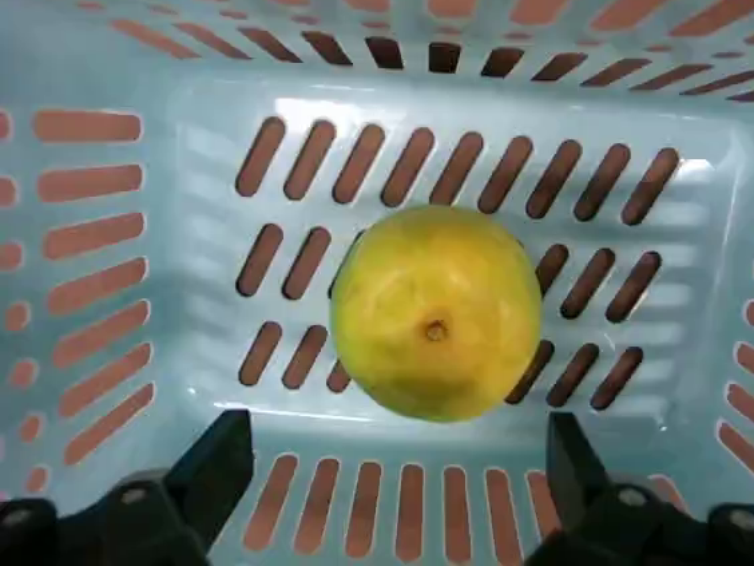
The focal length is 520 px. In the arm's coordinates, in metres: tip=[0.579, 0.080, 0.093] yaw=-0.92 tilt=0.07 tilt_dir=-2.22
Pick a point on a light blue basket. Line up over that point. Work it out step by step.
Light blue basket: pixel (735, 408)
Going straight down, the gripper lands at: (406, 385)
Offset right in the picture ≈ 0.143 m
Offset up in the picture ≈ -0.033 m
Picture right, in the arm's axes = (cos(yaw), sin(yaw)) = (cos(-0.92), sin(-0.92)) = (0.606, -0.796)
Picture up, in the arm's axes = (-sin(yaw), cos(yaw)) = (0.796, 0.606)
Move = offset right × picture right + offset up × picture up = 0.143 × (0.606, -0.796) + (-0.033) × (0.796, 0.606) = (0.060, -0.134) m
New position = tip + move = (0.579, 0.080) + (0.060, -0.134) = (0.639, -0.054) m
Length of the move = √(0.060² + (-0.134)²) = 0.147 m
Lined up already (within 0.02 m)? 0.147 ≥ 0.02, so no
